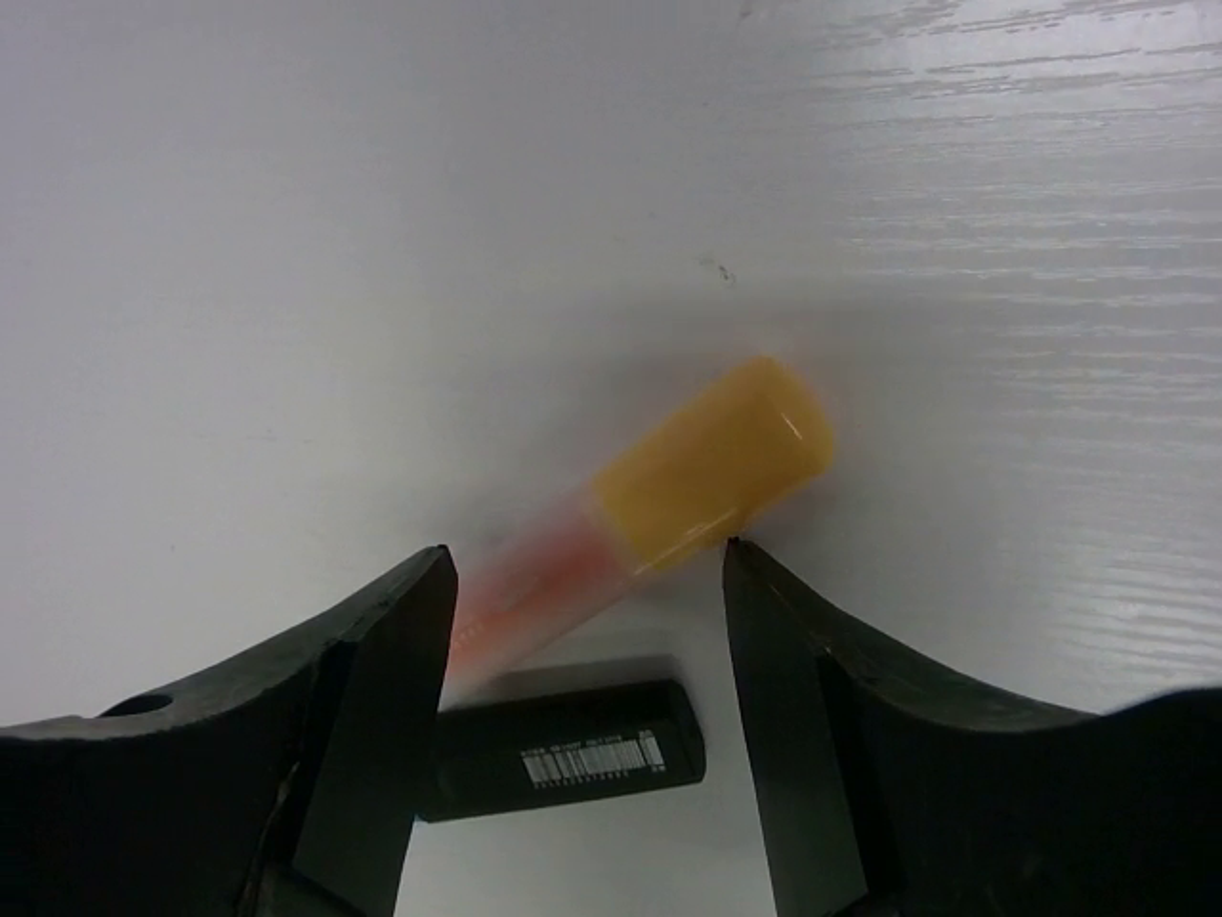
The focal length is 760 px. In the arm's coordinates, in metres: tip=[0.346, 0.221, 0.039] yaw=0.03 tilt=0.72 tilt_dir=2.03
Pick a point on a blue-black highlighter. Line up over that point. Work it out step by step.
Blue-black highlighter: at (564, 749)
Going straight down, the gripper lands at: (590, 559)
Error right in the image ≈ -0.007 m
Error up in the image ≈ -0.045 m
Image right, in the arm's axes = (cos(yaw), sin(yaw)) = (cos(0.03), sin(0.03)) = (1.000, 0.030)
Image up, in the arm's axes = (-sin(yaw), cos(yaw)) = (-0.030, 1.000)
Move = error right × image right + error up × image up = -0.007 × (1.000, 0.030) + (-0.045) × (-0.030, 1.000) = (-0.006, -0.045) m
New position = tip + move = (0.346, 0.221) + (-0.006, -0.045) = (0.340, 0.176) m
Distance to move = √((-0.006)² + (-0.045)²) = 0.045 m
Lined up already (within 0.02 m)? 0.045 ≥ 0.02, so no
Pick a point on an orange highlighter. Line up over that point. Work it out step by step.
Orange highlighter: at (659, 507)
Going straight down, the gripper lands at: (590, 559)
Error right in the image ≈ 0.015 m
Error up in the image ≈ 0.013 m
Image right, in the arm's axes = (cos(yaw), sin(yaw)) = (cos(0.03), sin(0.03)) = (1.000, 0.030)
Image up, in the arm's axes = (-sin(yaw), cos(yaw)) = (-0.030, 1.000)
Move = error right × image right + error up × image up = 0.015 × (1.000, 0.030) + 0.013 × (-0.030, 1.000) = (0.015, 0.013) m
New position = tip + move = (0.346, 0.221) + (0.015, 0.013) = (0.361, 0.234) m
Distance to move = √(0.015² + 0.013²) = 0.01985 m
Lined up already (within 0.02 m)? 0.01985 < 0.02, so yes
